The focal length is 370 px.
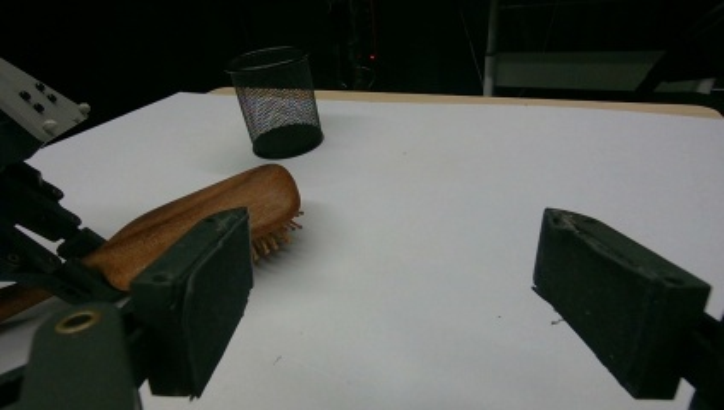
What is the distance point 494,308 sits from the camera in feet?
0.687

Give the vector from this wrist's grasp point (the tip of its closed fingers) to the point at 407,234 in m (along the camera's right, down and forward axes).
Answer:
(0.025, 0.016, 0.159)

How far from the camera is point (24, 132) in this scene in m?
0.194

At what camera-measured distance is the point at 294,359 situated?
198 millimetres

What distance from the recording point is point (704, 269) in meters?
0.214

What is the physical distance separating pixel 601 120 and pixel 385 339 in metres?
0.339

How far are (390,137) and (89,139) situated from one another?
1.425 feet

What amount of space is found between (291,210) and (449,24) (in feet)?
6.135

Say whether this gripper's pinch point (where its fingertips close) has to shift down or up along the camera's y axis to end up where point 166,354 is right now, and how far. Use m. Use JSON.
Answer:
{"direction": "down", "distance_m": 0.020}

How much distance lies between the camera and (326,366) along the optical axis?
7.57 inches

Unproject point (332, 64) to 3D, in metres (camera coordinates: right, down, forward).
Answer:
(-0.143, -0.684, 1.809)

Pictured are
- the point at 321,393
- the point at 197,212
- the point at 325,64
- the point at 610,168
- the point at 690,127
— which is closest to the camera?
the point at 321,393

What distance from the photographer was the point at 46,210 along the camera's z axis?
0.236 metres

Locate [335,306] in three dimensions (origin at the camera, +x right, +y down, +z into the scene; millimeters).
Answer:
(-16, 62, 225)

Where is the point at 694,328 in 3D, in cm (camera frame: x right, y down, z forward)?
(5.5, 2.1, 6.1)

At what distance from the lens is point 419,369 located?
0.607 feet

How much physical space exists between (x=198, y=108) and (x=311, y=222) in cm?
39.8

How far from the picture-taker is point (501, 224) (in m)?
0.269

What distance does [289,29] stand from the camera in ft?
5.274

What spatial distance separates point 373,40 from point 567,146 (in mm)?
1821

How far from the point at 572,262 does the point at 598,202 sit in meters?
0.237

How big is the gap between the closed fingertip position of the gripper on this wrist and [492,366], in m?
0.115

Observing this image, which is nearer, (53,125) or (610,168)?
(53,125)

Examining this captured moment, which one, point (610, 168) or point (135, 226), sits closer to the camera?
point (135, 226)

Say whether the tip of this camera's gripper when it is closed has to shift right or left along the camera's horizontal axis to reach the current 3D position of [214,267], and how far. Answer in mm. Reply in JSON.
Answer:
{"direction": "left", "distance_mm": 38}

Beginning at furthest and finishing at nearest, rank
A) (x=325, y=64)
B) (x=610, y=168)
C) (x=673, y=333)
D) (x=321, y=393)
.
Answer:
(x=325, y=64)
(x=610, y=168)
(x=321, y=393)
(x=673, y=333)

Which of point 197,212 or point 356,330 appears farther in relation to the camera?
point 197,212
